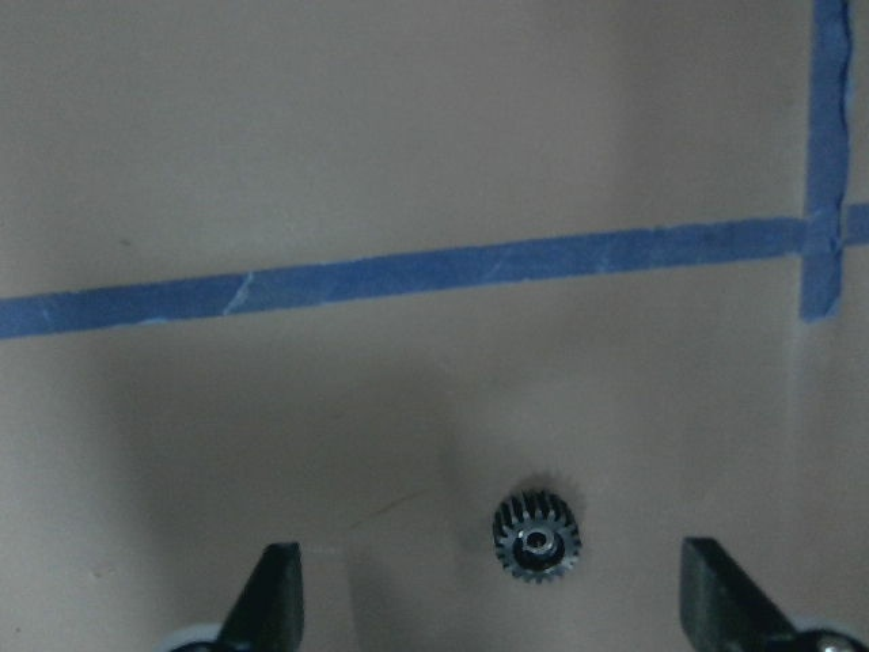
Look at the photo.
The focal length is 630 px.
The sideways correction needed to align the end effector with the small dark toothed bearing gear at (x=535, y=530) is 13 millimeters right.
